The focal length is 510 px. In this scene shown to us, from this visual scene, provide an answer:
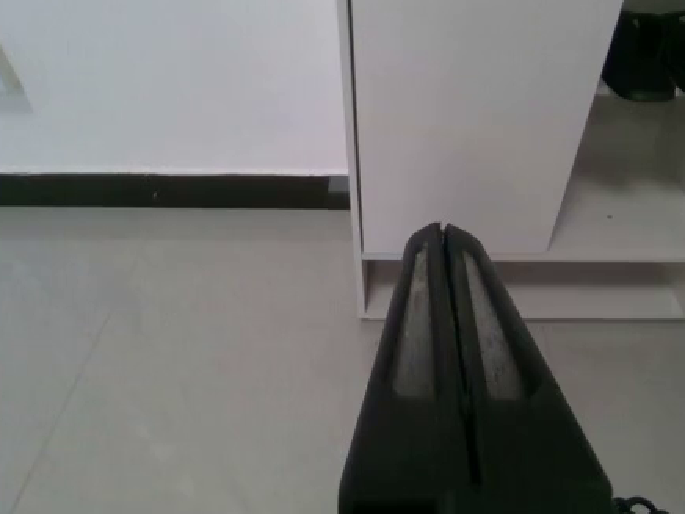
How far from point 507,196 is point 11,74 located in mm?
744

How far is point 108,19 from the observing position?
747 mm

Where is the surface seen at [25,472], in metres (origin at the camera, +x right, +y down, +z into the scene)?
(-0.379, 0.261, 0.663)

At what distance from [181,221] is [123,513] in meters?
0.482

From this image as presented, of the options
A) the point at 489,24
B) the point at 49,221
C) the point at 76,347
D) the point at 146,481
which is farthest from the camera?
the point at 49,221

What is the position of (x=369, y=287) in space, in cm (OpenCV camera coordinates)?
(4.0, 4.3, 74.1)

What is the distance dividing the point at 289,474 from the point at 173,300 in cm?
33.7

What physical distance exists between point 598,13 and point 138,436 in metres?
0.695

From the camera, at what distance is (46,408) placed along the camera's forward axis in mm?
717

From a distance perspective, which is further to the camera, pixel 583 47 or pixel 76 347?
pixel 76 347

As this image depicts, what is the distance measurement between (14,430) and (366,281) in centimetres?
48.5

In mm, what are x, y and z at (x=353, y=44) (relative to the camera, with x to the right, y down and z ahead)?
(11, -187, 456)

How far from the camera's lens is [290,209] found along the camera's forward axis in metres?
0.937

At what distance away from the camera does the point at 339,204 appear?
0.918 metres

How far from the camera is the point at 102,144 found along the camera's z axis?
89.4 centimetres

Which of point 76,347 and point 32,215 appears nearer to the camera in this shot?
point 76,347

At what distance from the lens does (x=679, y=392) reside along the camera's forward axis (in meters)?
0.651

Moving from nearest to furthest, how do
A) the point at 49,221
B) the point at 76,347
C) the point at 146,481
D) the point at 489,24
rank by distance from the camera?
1. the point at 489,24
2. the point at 146,481
3. the point at 76,347
4. the point at 49,221

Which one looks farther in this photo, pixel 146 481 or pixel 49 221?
pixel 49 221

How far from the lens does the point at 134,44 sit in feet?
2.522

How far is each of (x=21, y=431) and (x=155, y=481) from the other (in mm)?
199

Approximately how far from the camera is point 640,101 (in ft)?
1.689

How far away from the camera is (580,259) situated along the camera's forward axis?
645 mm
